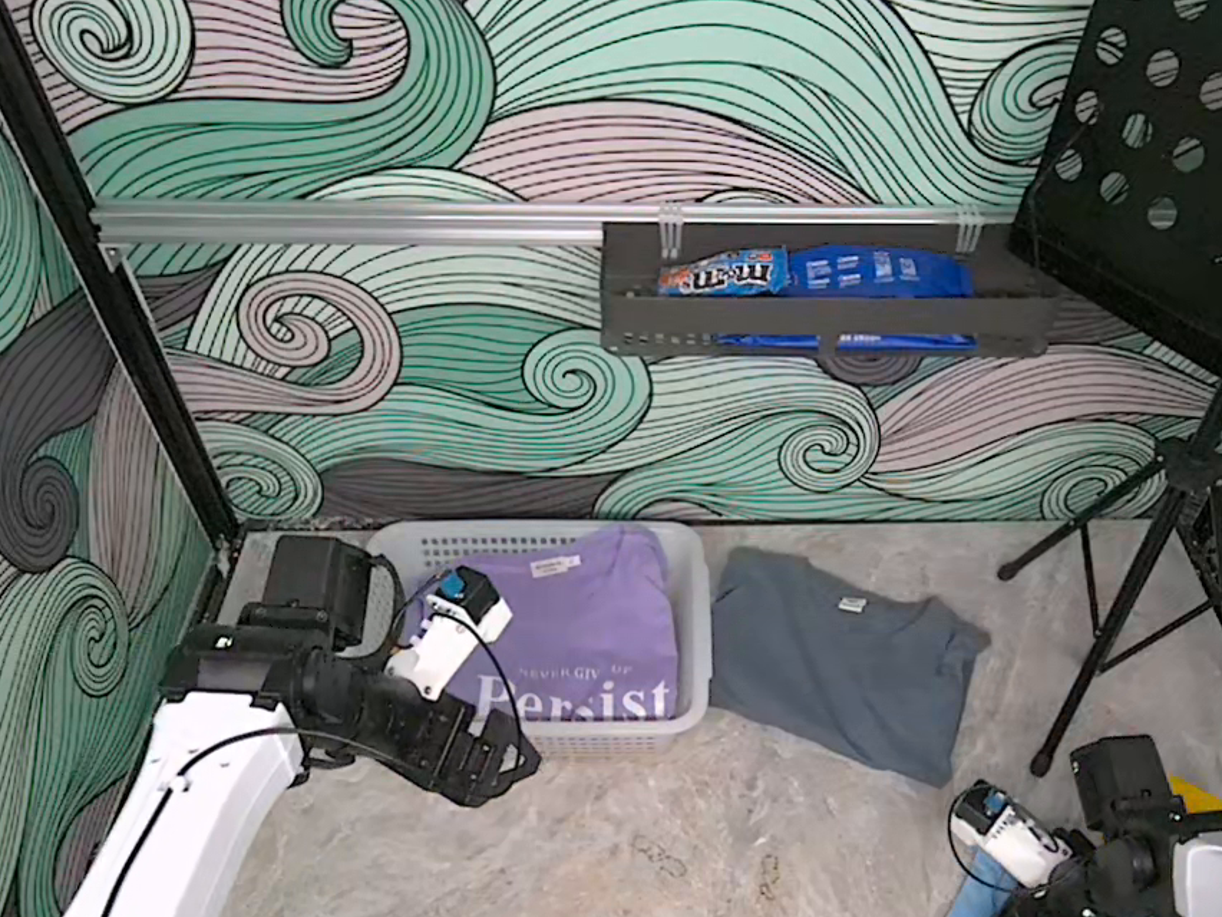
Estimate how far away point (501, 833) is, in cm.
98.0
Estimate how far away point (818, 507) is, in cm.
126.4
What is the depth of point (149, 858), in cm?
46.7
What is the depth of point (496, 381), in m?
1.128
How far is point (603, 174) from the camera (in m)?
0.977
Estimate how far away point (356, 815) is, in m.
0.985
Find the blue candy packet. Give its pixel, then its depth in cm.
(855, 271), 93.7 cm
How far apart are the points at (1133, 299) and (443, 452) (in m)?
0.753
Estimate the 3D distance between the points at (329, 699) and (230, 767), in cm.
8.6
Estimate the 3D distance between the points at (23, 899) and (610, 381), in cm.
73.9
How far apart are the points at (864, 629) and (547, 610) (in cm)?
33.9
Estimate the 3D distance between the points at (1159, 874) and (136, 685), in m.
0.980
